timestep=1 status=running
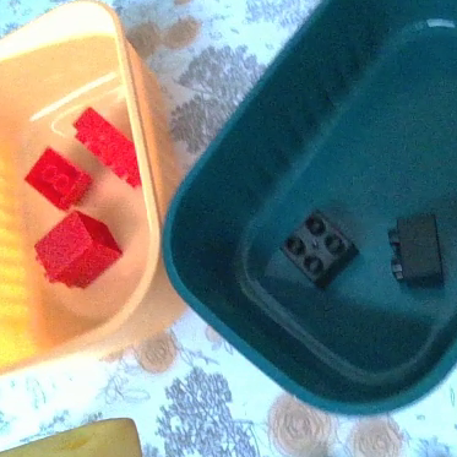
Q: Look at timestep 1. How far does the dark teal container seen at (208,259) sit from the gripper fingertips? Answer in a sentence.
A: I estimate 19.1 cm.
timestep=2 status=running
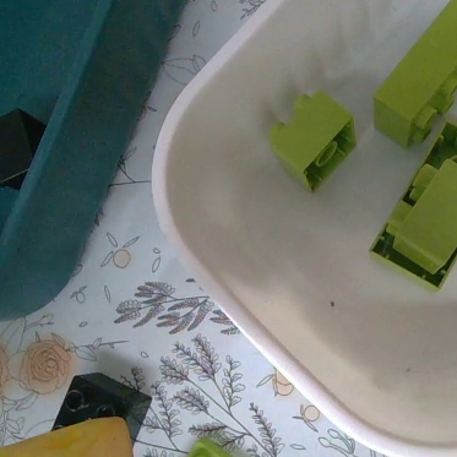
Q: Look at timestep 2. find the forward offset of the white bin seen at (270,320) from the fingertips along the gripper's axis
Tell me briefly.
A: 7.5 cm more.
